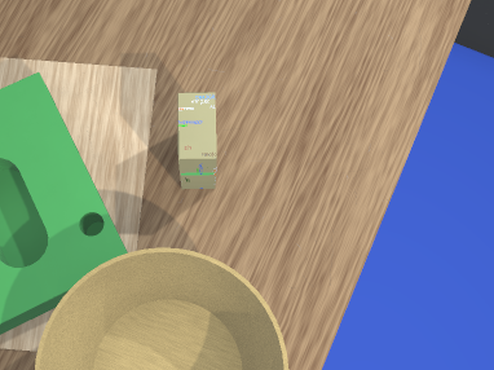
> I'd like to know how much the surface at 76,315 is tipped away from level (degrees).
~73 degrees
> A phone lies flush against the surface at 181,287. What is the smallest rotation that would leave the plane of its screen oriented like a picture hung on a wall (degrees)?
~19 degrees
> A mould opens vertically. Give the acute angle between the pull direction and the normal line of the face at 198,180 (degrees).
~90 degrees
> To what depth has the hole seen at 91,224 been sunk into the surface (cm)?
~3.7 centimetres
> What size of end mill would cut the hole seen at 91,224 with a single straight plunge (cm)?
~2.3 centimetres
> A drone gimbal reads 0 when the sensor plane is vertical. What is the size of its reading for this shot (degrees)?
~71 degrees
